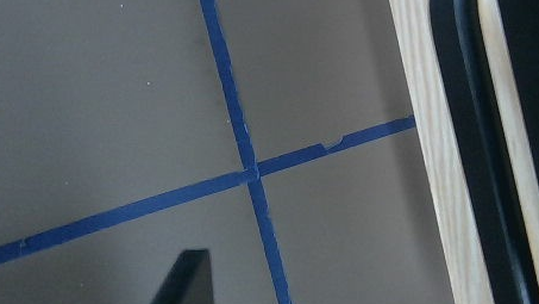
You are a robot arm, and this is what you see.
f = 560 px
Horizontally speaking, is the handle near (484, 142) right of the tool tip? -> Yep
